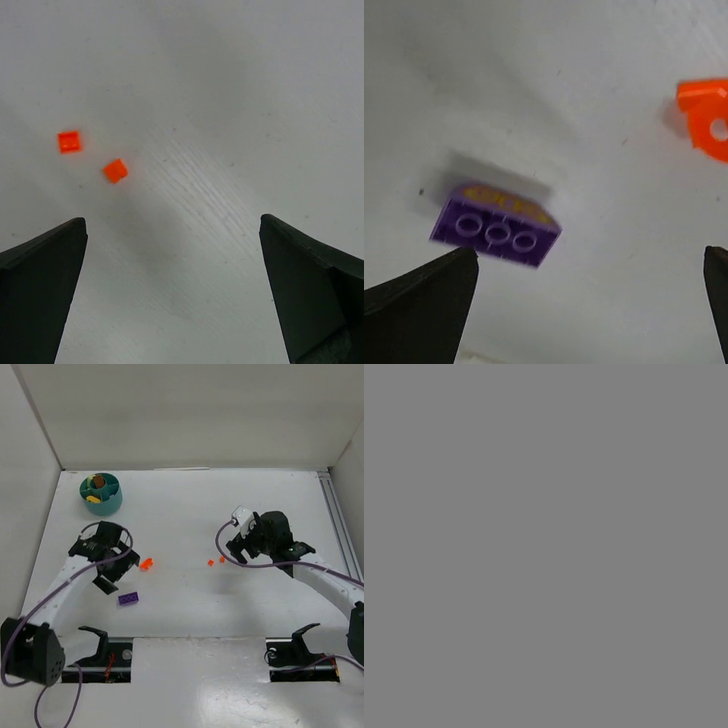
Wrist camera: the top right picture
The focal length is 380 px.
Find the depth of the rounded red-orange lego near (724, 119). The camera is 21.7 cm from the rounded red-orange lego near (724, 119).
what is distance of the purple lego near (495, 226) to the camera The camera is 20.6 cm from the purple lego near (495, 226).
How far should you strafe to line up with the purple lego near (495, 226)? 5.2 cm to the left, approximately.
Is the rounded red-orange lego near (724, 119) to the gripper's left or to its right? right
